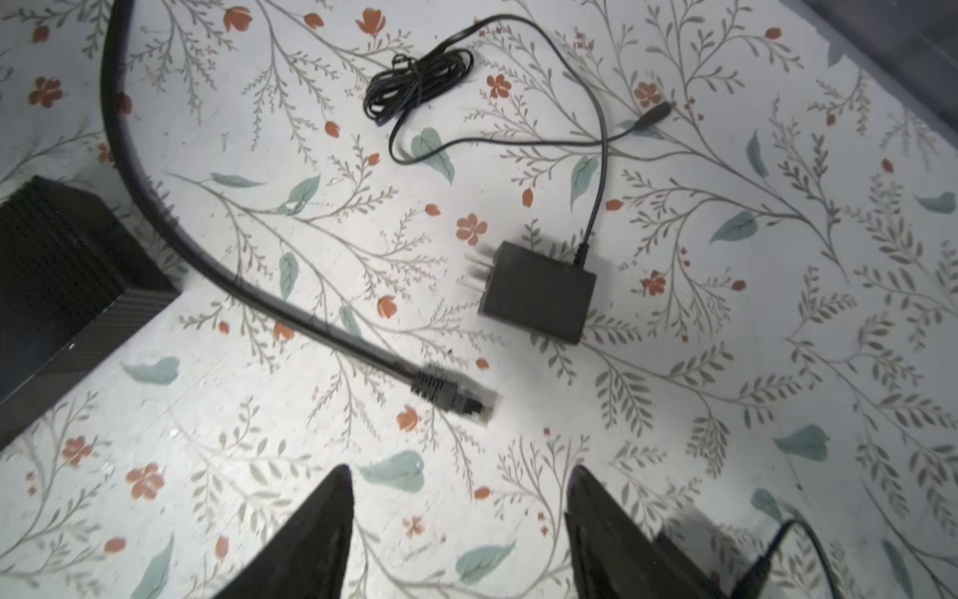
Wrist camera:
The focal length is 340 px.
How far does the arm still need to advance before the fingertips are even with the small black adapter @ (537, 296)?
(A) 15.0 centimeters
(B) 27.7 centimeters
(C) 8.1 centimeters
C

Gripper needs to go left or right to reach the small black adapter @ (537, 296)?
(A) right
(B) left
A

